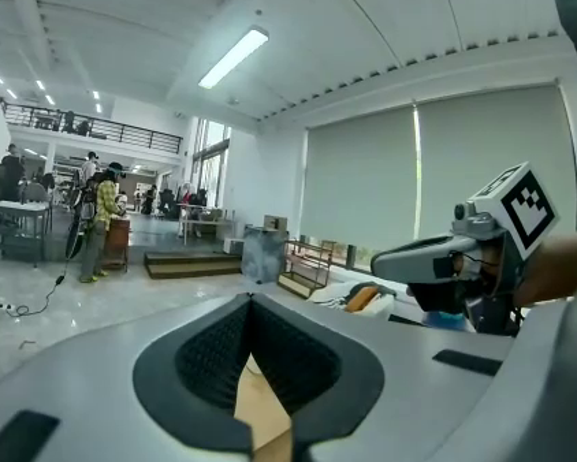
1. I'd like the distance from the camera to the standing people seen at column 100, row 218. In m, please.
about 1.73 m
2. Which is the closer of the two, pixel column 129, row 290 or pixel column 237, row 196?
pixel column 129, row 290
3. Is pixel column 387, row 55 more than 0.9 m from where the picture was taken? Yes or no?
yes
